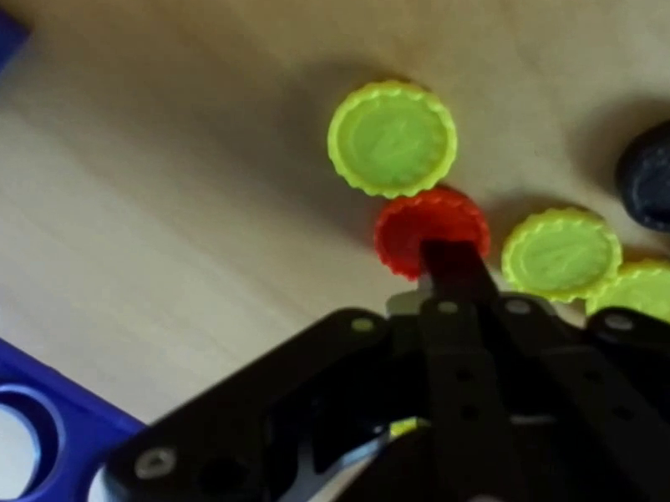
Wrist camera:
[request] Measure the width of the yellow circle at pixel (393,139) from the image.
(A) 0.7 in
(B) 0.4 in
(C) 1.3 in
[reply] C
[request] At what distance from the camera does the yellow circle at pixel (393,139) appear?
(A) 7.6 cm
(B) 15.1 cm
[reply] B
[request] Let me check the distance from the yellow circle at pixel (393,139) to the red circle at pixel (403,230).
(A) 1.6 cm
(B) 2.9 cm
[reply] B
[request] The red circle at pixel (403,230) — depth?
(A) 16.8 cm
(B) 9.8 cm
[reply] A
